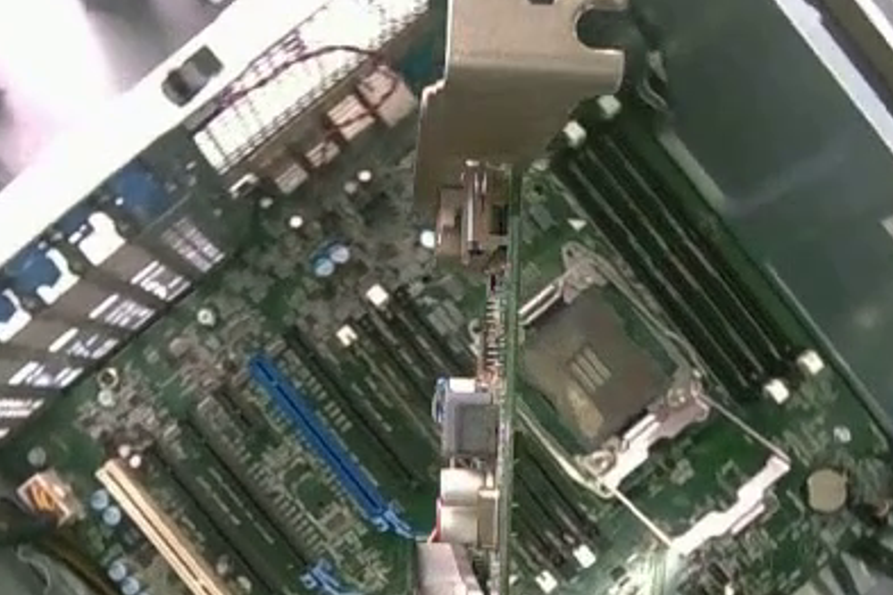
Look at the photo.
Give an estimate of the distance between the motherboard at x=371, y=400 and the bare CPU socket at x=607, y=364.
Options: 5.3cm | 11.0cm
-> 11.0cm
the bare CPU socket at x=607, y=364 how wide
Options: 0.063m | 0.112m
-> 0.063m
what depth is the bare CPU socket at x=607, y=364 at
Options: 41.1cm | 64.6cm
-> 41.1cm
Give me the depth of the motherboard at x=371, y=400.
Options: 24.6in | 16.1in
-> 16.1in
